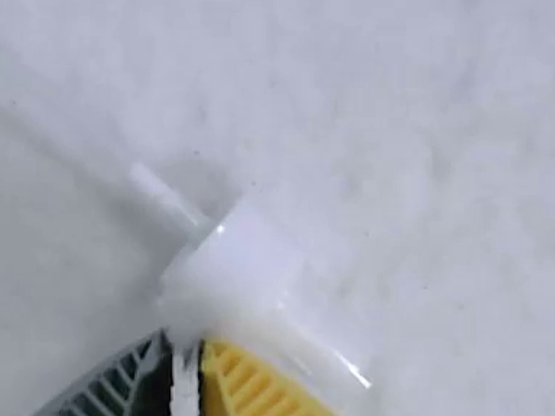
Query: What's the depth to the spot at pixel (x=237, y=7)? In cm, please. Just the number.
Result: 12.9
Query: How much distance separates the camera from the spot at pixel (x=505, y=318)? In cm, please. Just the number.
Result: 13.3
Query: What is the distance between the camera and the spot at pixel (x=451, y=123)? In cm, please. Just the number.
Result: 13.0
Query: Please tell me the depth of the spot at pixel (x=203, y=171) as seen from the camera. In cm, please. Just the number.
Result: 13.3
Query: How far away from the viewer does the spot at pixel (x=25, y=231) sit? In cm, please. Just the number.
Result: 13.7
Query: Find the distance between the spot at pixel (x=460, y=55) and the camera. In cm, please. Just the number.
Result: 12.8
